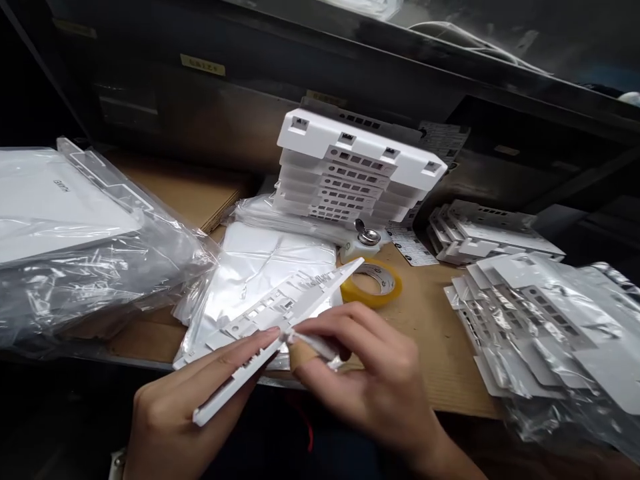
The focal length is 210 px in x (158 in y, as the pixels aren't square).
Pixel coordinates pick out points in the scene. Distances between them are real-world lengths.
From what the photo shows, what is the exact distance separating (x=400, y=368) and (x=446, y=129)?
0.50 m

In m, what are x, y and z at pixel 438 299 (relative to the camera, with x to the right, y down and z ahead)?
(0.245, 0.162, 0.430)

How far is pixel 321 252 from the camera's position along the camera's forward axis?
421 mm

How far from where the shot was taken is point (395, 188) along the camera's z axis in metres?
0.31

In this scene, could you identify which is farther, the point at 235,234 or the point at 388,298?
the point at 235,234

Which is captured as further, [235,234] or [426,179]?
[235,234]

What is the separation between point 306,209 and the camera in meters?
0.40

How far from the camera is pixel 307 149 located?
0.27 m

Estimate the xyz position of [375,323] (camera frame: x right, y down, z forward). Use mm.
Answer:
(41, 82, 154)

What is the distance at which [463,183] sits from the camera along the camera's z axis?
1.701ft

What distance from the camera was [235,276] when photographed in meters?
0.34

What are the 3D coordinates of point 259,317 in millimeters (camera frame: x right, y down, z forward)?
(-86, 145, 294)

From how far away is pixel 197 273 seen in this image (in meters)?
0.29

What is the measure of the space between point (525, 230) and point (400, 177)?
495 mm

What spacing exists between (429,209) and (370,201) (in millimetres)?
328

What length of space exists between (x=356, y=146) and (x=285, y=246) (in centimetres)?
25.3

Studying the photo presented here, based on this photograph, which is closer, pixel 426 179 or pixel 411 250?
pixel 426 179

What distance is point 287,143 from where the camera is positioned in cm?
26.7

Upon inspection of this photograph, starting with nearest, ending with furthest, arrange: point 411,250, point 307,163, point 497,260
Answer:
point 307,163, point 497,260, point 411,250

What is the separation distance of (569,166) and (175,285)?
0.79 meters

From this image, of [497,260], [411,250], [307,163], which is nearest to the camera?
[307,163]

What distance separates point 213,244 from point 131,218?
0.20 meters

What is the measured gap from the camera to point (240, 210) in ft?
1.40
